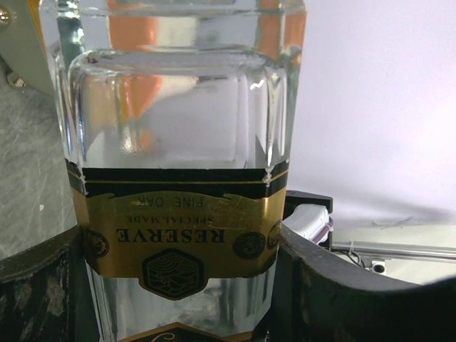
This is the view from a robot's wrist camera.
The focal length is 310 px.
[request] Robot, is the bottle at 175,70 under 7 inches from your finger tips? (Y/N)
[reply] Y
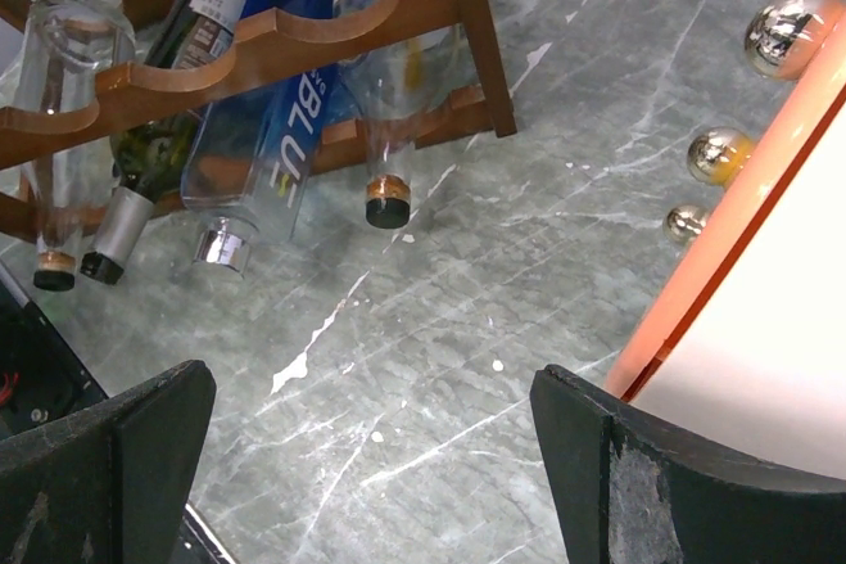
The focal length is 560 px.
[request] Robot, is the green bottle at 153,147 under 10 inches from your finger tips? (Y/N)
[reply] N
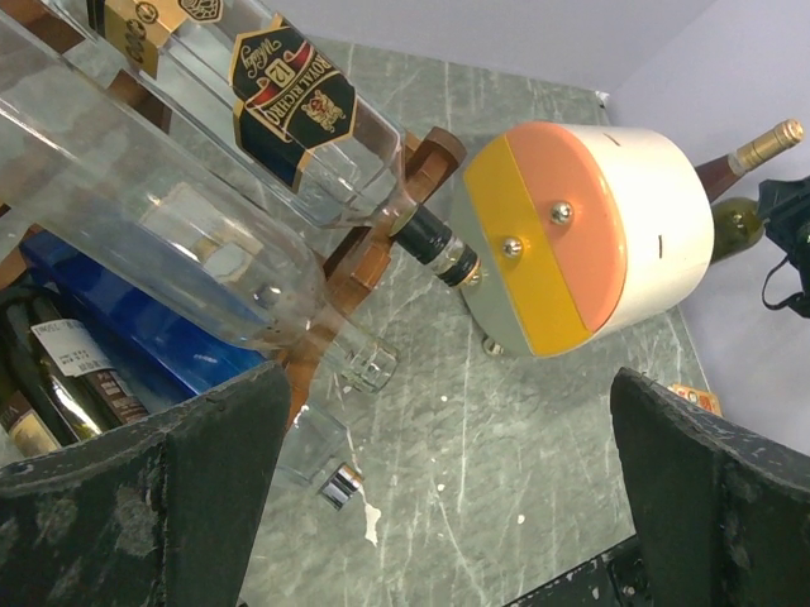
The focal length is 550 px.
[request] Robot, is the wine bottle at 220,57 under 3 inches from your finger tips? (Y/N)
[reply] N
